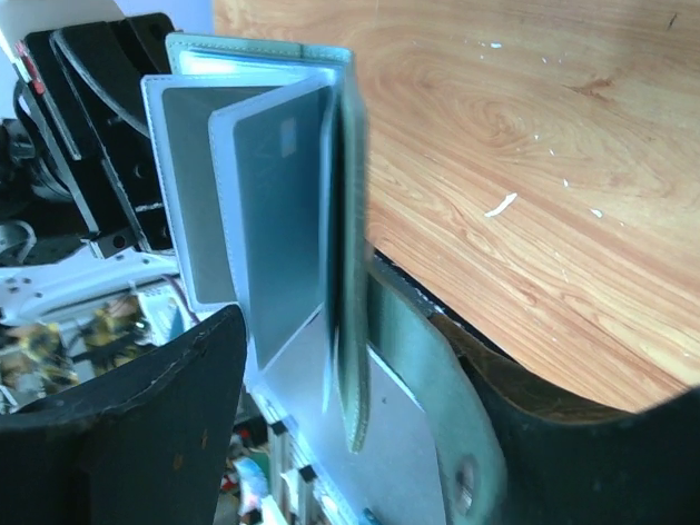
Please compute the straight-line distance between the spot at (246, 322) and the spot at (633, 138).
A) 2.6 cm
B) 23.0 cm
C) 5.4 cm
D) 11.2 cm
B)
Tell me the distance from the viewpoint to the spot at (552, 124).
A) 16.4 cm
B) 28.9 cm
B)
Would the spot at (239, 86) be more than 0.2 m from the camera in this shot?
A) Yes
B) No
B)
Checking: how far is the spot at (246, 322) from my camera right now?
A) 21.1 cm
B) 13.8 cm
B)
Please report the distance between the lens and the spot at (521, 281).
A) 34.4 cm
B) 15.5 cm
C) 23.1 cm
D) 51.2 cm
A)
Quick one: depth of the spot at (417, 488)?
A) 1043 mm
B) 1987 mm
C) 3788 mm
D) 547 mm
D)
